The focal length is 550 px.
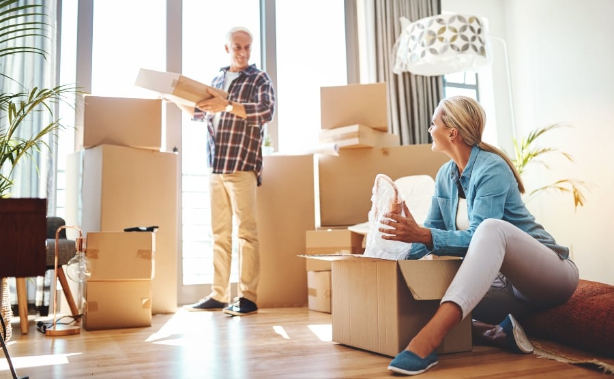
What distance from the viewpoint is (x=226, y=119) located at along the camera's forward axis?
9.49 ft

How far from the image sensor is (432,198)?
182cm

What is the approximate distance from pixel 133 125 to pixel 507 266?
6.45 ft

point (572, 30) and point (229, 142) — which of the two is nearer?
point (229, 142)

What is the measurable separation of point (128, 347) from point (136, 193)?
1.05 m

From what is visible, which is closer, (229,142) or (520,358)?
(520,358)

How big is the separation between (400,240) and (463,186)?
13.3 inches

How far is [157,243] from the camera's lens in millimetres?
2807

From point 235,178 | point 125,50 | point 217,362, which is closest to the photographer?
point 217,362

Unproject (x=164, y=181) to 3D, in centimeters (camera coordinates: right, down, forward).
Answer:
(-74, -4, 284)

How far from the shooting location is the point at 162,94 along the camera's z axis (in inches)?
107

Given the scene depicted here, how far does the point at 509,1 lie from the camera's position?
14.1ft

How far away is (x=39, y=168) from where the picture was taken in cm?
297

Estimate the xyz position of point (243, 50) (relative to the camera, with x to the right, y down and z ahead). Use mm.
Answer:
(-337, -746, 2949)

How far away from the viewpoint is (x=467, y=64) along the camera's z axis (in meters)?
3.21

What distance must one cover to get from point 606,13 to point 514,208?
2482mm

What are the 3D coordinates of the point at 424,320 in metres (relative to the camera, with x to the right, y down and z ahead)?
(0.34, 0.38, 1.60)

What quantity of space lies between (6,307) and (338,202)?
5.71 ft

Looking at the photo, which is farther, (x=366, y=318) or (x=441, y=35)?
(x=441, y=35)

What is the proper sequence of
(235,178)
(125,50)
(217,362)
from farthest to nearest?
(125,50), (235,178), (217,362)

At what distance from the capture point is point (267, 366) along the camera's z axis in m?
1.51

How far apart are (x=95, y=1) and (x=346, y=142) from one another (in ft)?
5.80

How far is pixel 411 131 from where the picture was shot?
3.82 metres
